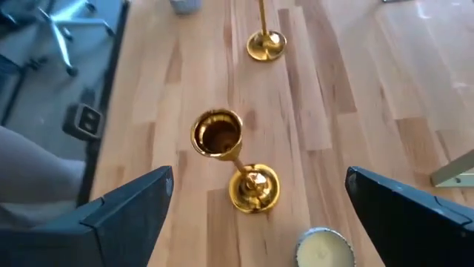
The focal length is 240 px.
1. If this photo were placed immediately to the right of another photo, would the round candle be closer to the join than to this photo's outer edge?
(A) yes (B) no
B
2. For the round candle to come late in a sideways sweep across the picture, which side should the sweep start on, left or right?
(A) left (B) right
A
